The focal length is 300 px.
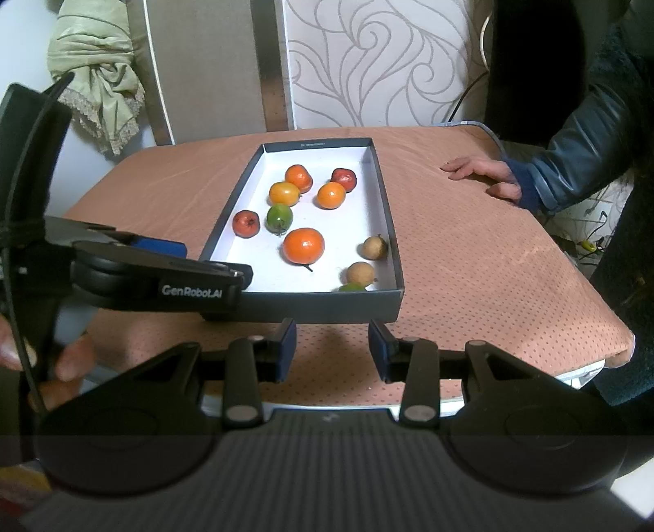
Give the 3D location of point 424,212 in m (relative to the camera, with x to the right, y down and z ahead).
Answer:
(0.115, -0.049, 0.360)

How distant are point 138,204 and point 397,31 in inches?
25.20

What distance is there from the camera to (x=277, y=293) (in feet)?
0.735

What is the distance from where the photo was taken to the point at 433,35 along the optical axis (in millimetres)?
536

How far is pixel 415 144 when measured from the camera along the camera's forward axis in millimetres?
529

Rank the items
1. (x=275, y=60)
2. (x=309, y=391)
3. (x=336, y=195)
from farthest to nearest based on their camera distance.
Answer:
(x=275, y=60), (x=336, y=195), (x=309, y=391)

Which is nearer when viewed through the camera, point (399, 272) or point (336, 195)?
point (399, 272)

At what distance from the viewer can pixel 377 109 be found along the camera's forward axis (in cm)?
68.0

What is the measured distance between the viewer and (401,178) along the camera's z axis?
42.5 cm

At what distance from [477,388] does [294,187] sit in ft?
1.091

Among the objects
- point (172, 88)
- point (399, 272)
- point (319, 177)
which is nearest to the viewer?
point (399, 272)

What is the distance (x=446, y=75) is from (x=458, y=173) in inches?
14.14

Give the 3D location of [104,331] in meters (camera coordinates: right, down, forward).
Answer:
(-0.233, 0.081, 0.238)

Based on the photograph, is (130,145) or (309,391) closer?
(309,391)

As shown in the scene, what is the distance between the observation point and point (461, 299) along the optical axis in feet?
0.844

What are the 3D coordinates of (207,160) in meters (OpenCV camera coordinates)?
(-0.238, -0.174, 0.527)

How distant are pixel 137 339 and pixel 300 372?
0.529 feet

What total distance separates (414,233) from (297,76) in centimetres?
53.4

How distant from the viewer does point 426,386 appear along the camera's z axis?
0.067 metres

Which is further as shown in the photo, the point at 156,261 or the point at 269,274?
the point at 269,274

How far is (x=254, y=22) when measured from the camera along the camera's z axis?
50.1cm

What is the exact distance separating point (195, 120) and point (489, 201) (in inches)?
27.31

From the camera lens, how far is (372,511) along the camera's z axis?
0.032 metres
